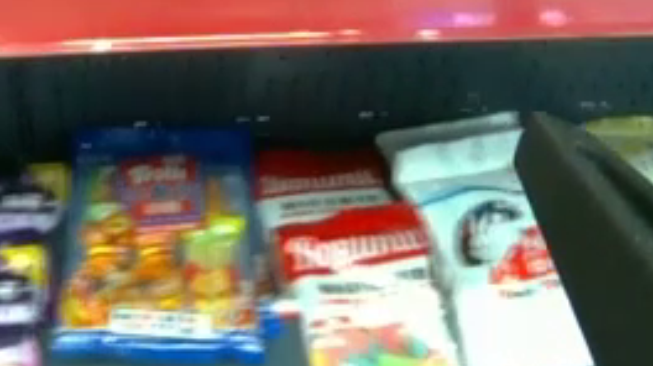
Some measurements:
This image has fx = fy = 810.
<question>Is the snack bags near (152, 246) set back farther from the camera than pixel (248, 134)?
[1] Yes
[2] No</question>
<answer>2</answer>
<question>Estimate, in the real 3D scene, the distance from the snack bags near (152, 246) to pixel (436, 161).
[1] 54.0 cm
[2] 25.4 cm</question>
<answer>2</answer>
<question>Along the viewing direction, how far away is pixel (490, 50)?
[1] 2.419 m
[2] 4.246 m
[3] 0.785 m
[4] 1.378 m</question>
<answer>3</answer>
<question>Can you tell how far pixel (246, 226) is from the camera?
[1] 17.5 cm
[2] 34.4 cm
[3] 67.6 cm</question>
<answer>3</answer>
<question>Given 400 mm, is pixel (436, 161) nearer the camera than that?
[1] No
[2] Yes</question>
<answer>1</answer>
